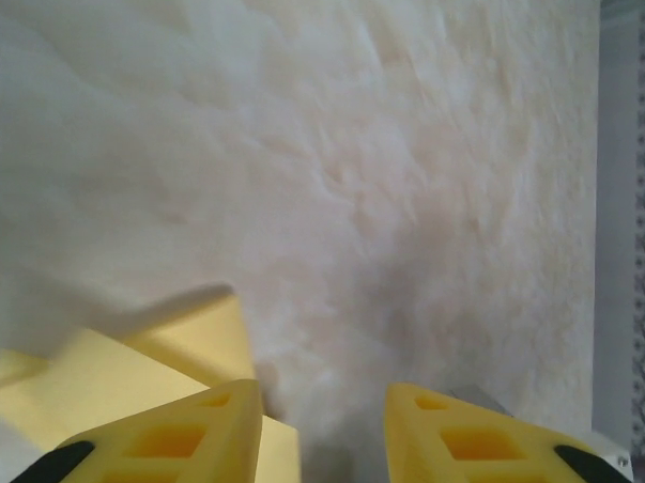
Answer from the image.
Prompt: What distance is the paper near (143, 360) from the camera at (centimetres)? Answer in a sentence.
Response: The estimated depth of the paper near (143, 360) from the camera is 13.6cm.

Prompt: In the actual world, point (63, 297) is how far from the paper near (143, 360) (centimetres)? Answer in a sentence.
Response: The direct distance between point (63, 297) and the paper near (143, 360) works out to 3.2cm.

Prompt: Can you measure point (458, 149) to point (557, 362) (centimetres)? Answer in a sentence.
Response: Point (458, 149) and point (557, 362) are 31.6cm apart.

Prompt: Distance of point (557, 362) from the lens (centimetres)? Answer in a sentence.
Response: From the lens, point (557, 362) is about 46.8cm away.

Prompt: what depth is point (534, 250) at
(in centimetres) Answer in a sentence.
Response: Point (534, 250) has a depth from the camera of 40.7cm.

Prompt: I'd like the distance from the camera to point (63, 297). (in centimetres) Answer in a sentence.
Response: Looking through the camera, point (63, 297) is about 12.1cm away.

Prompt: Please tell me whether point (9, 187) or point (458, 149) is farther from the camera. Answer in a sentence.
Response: As for point (9, 187) and point (458, 149), the farther away is point (458, 149).

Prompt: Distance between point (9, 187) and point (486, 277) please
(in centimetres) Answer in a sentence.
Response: Measured point to point, point (9, 187) and point (486, 277) are 30.5cm apart.

